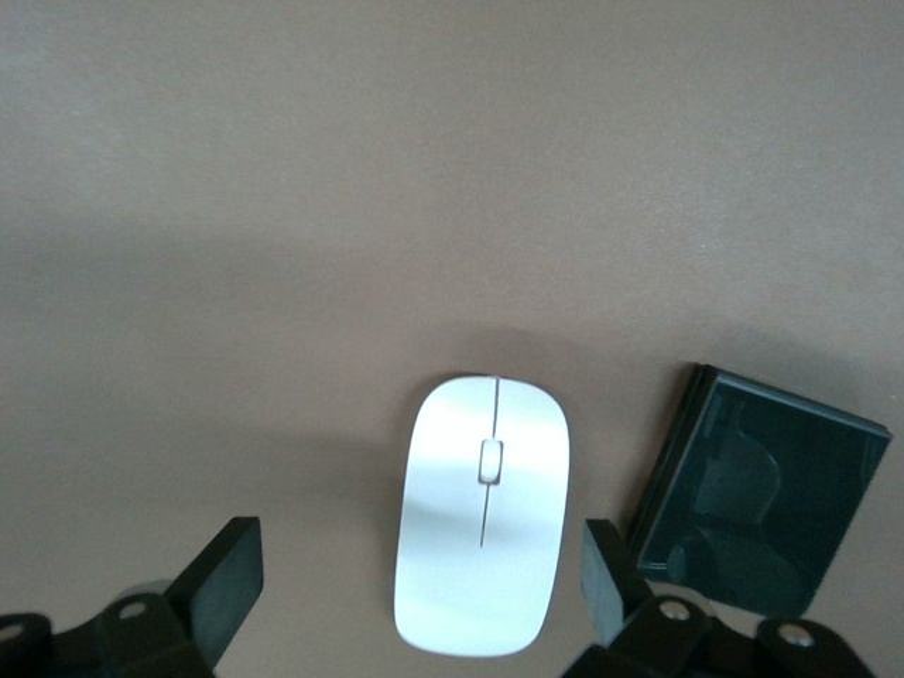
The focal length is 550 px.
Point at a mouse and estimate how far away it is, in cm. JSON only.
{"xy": [485, 493], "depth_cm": 18.1}
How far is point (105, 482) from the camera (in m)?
0.204
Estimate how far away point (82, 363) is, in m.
0.196
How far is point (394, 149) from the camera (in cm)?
18.6
